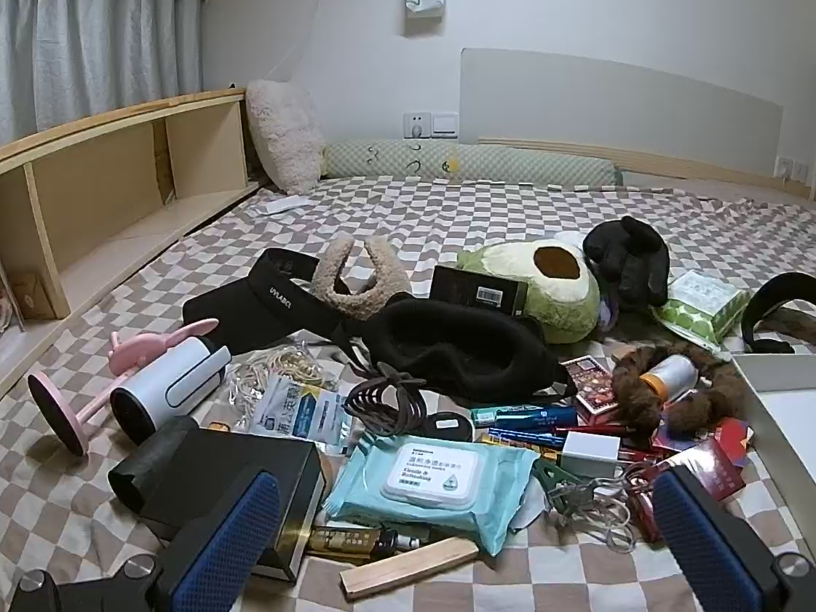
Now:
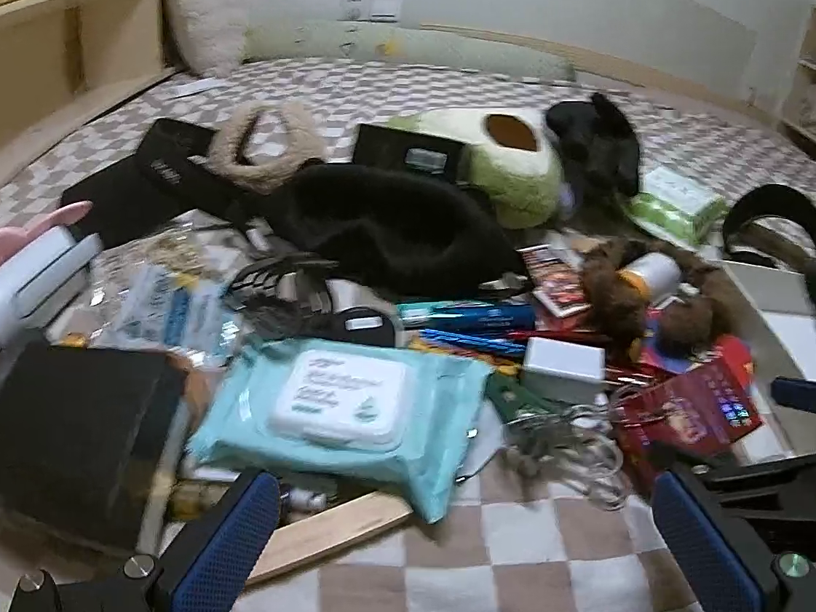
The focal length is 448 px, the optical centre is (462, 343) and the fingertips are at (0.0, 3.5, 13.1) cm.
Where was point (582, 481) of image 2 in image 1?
[602, 532]
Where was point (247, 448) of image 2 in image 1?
[367, 507]
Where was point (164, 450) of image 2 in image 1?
[308, 507]
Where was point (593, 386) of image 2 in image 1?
[613, 465]
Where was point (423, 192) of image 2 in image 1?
[487, 323]
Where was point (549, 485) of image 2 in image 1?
[577, 535]
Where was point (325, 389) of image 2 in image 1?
[421, 469]
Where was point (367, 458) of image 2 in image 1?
[450, 514]
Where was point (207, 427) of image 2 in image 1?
[336, 493]
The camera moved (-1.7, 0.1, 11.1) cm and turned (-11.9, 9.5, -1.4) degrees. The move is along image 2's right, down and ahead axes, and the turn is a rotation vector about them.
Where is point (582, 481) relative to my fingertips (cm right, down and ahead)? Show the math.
Match in image 1: (602, 532)
Lens distortion: too large to triangulate
Depth by eye ≈ 23.8 cm
Right of the camera ≈ 6.8 cm
Down from the camera ≈ 7.8 cm
From the fingertips = (right, down, depth) − fingertips = (6.8, 7.8, 23.8) − (0.0, 3.5, 13.1) = (6.8, 4.3, 10.7) cm
Between the fingers? no
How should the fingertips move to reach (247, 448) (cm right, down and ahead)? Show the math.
Match in image 1: (367, 507)
Lens distortion: too large to triangulate
Depth by eye ≈ 19.8 cm
Right of the camera ≈ -10.5 cm
Down from the camera ≈ 5.2 cm
From the fingertips = (right, down, depth) − fingertips = (-10.5, 5.2, 19.8) − (0.0, 3.5, 13.1) = (-10.5, 1.7, 6.7) cm
Between the fingers? no
